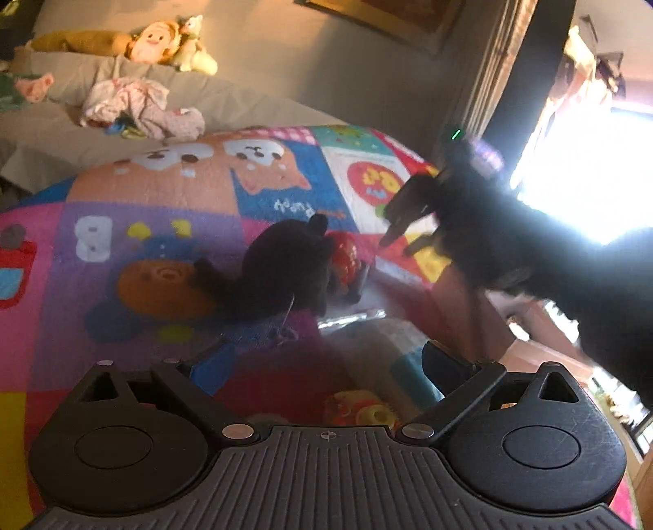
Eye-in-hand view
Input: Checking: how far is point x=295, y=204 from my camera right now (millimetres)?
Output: 414
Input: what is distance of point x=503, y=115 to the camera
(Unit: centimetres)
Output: 103.5
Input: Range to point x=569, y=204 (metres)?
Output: 2.198
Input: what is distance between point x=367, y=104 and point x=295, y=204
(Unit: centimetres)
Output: 115.4
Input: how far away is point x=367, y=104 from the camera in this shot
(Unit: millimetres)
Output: 1303
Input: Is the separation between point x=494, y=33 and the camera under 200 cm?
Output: yes
